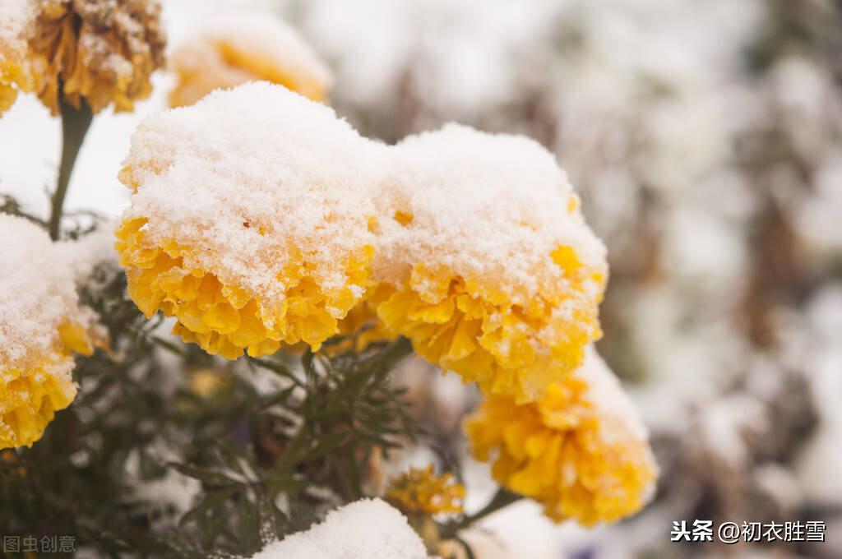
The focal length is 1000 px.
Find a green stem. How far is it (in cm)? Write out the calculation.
Location: (68, 154)
Edges: (53, 239), (80, 101)
Size in the image = sqrt((80 - 53)^2 + (239 - 101)^2) = 141 px
Real size ≈ 3.8 cm
Depth = focal length * real size / size in the image = 1000 * 3.8 / 141 = 27.0 cm
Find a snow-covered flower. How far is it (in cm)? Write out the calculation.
Location: (488, 261)
Edges: (429, 132), (546, 385)
Size in the image = sqrt((546 - 429)^2 + (385 - 132)^2) = 279 px
Real size ≈ 6.7 cm
Depth = focal length * real size / size in the image = 1000 * 6.7 / 279 = 24.0 cm
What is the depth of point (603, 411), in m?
0.295
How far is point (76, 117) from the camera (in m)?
0.270
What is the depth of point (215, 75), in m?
0.315
